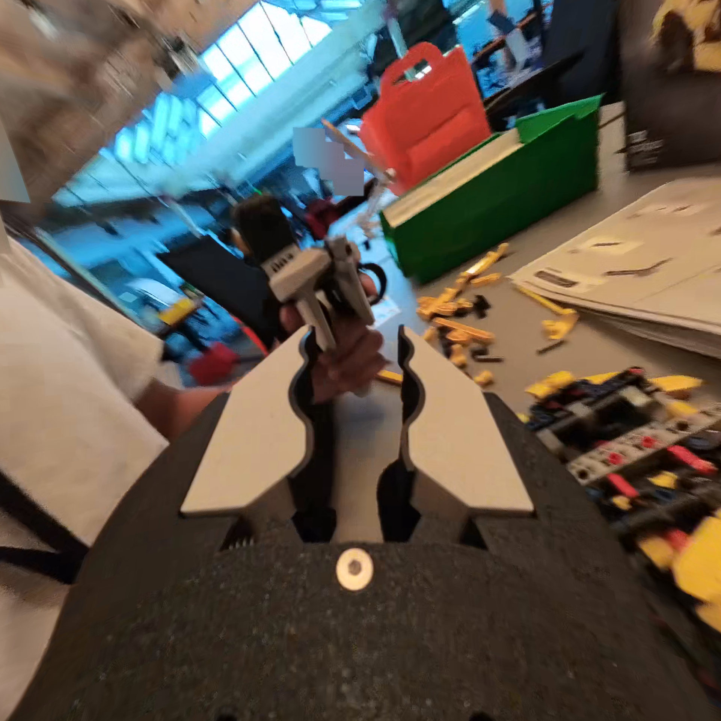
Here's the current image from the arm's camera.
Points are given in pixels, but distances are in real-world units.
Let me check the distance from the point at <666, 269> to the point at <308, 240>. Measured point to point, the point at <666, 269> and the point at <308, 240> are 4444 millimeters apart.
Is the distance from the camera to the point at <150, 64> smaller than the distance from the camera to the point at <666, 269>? no
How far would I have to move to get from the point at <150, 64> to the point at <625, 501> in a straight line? A string stretched from the point at <150, 64> to the point at <625, 501> would measure 5526 millimeters.
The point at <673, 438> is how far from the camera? The distance between the lens and the point at <673, 438> is 136 millimeters.
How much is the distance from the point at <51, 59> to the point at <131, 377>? The segment joining the point at <51, 59> and the point at <131, 377> has a length of 5196 millimeters.
